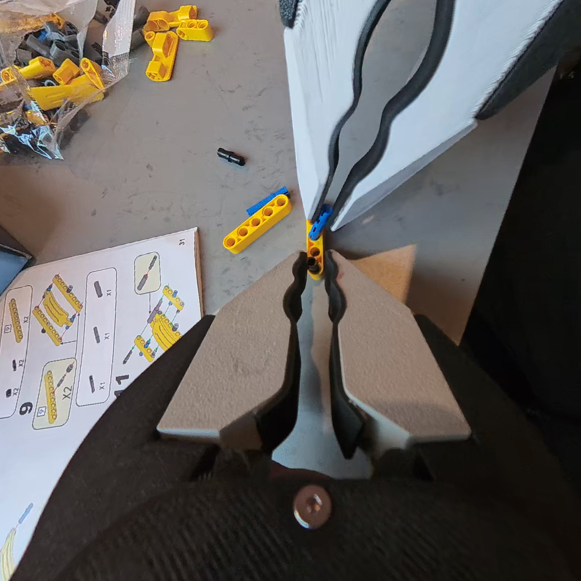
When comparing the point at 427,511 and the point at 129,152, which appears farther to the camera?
the point at 129,152

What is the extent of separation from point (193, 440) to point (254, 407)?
1.3cm

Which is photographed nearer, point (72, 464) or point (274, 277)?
point (72, 464)

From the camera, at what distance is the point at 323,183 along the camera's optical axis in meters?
0.114

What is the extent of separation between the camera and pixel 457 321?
0.131 meters

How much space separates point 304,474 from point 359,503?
0.096m

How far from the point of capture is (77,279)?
188mm

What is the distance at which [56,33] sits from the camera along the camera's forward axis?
0.709ft

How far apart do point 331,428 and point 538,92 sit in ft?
0.610

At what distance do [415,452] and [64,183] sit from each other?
24.3 centimetres

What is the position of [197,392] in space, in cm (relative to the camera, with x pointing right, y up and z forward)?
(-2.1, -2.3, 7.5)

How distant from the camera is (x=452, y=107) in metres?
0.088

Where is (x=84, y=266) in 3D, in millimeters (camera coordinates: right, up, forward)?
(-115, 13, 188)

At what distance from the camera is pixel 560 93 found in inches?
8.61

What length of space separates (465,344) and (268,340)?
25.4cm

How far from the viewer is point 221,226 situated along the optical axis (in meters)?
0.173

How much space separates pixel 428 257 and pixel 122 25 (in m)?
0.236

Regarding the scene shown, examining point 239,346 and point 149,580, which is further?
point 239,346

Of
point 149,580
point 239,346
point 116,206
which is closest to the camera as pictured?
point 149,580

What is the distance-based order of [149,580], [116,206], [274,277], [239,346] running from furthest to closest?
[116,206], [274,277], [239,346], [149,580]

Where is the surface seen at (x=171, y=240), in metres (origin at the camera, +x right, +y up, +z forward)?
(-0.063, 0.027, 0.175)

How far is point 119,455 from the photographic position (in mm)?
64

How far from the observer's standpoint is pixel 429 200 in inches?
5.74
